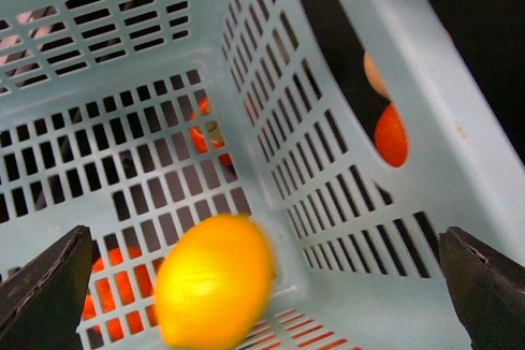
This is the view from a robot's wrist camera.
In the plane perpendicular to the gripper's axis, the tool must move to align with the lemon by 0.016 m left and 0.113 m down.
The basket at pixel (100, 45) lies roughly 0.247 m from the fingertips.
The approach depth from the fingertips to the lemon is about 0.089 m.
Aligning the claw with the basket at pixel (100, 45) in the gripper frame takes 0.100 m left and 0.020 m down.
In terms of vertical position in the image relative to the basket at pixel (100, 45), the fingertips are further down.
